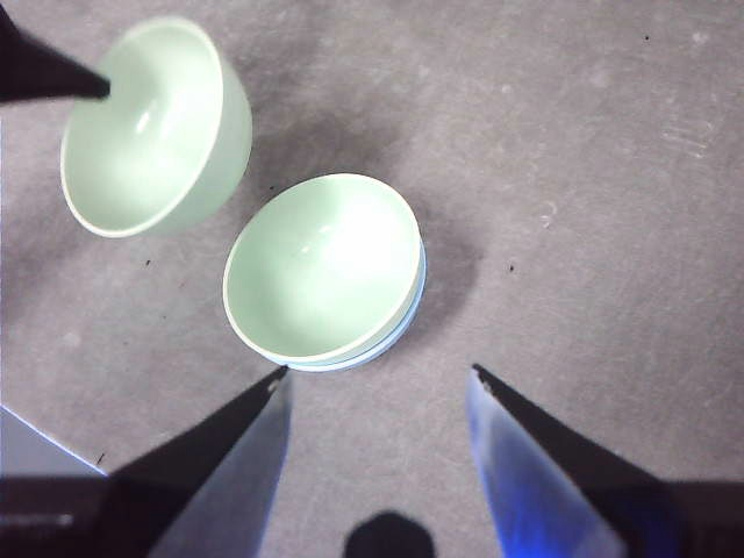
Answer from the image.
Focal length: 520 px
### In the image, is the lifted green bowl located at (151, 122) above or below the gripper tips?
above

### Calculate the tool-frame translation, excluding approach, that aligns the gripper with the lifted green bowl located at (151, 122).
16.5 cm to the left, then 3.9 cm up

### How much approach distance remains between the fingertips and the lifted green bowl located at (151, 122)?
28.1 cm

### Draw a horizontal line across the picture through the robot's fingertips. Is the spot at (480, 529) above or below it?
below

